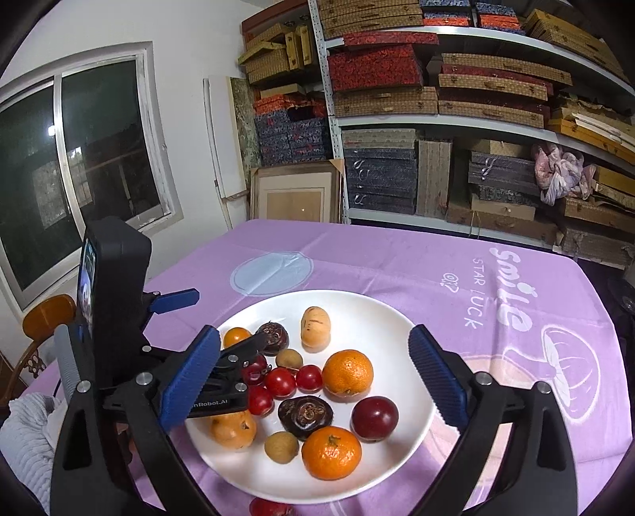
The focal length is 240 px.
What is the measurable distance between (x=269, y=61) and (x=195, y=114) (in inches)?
22.94

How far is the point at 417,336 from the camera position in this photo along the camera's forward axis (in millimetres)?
102

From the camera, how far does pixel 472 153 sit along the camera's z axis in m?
0.874

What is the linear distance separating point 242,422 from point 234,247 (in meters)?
0.480

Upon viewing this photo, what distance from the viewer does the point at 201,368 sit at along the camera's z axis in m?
0.090

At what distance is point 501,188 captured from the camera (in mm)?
843

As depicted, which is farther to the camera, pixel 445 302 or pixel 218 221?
pixel 218 221

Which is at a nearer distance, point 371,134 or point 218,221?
point 371,134

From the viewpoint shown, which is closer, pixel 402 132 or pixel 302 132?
pixel 402 132

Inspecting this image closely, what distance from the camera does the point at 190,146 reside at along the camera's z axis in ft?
3.919

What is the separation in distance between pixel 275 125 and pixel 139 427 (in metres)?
1.671

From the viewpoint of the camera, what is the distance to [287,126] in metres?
1.374

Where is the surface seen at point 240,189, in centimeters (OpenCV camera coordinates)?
(-49.6, -48.9, 155.8)

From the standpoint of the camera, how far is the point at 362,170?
4.036ft

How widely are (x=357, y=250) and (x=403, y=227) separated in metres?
0.871

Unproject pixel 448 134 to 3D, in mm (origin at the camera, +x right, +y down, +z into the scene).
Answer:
(683, -640, 975)

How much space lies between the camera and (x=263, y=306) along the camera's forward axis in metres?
0.317

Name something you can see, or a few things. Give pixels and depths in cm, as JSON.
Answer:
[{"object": "purple tablecloth", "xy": [397, 258], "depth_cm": 44.2}]
